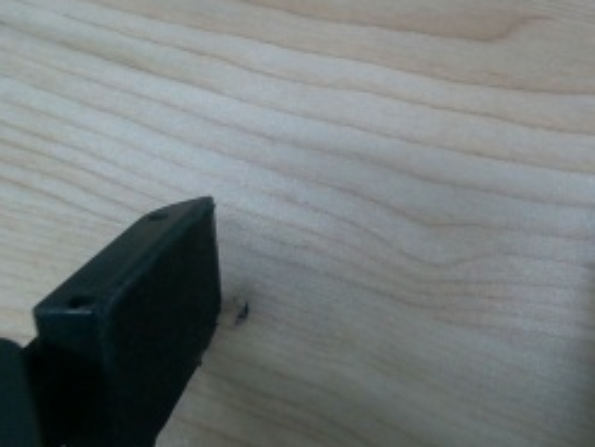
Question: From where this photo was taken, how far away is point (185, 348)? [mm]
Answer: Roughly 82 millimetres.

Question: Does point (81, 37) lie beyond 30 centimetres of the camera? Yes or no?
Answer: No.

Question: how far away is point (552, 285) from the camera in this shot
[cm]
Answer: I'd estimate 9.7 centimetres.

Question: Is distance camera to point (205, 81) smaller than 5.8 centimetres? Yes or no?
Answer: No.

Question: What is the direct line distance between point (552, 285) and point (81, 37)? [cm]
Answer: Around 13.0 centimetres, point to point.

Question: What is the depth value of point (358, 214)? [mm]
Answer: Approximately 110 millimetres.

